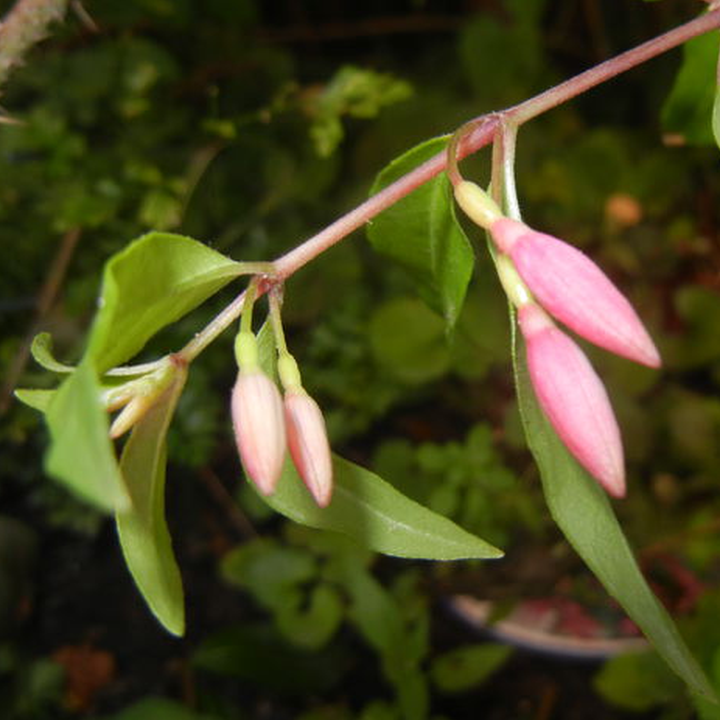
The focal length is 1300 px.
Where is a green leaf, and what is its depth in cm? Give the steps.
Pixel: (599, 534)
Opposite edges: (515, 347), (702, 695)
Size in the image = √((702 − 515)² + (695 − 347)²) = 395 px
Actual size ≈ 3.6 cm
Depth = focal length × actual size / size in the image = 1300 × 3.6 / 395 = 11.8 cm
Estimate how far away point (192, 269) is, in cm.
11.2
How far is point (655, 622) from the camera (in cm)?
11.2
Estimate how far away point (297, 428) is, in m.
0.116
